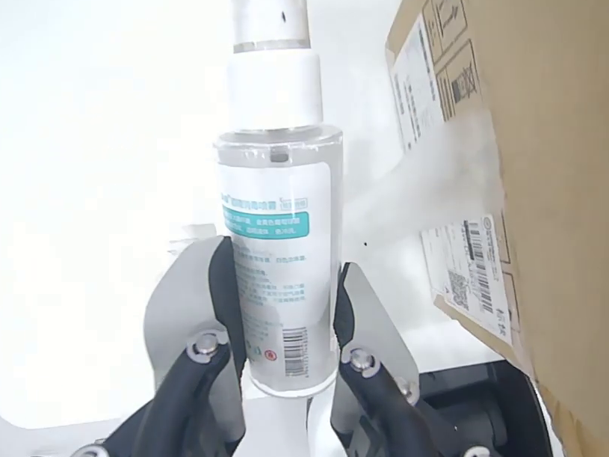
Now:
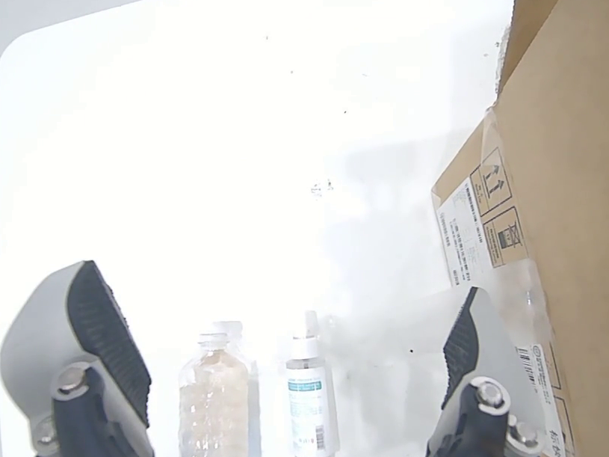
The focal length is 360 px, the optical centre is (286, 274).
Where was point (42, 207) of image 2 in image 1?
out of view
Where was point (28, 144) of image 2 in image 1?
out of view
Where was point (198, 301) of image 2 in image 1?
[161, 204]
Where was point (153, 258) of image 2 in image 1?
[100, 159]
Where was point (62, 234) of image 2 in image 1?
out of view
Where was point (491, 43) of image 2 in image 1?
out of view
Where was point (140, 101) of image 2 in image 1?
out of view
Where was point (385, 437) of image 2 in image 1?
hidden
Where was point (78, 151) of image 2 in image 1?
out of view
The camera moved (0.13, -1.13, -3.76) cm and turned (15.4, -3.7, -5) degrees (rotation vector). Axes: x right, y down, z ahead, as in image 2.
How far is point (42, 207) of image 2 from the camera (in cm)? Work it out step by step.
Match in image 1: out of view, so can't triangulate
Estimated depth ≈ 42.8 cm
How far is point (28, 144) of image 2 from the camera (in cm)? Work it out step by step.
Match in image 1: out of view, so can't triangulate
Estimated depth ≈ 44.0 cm
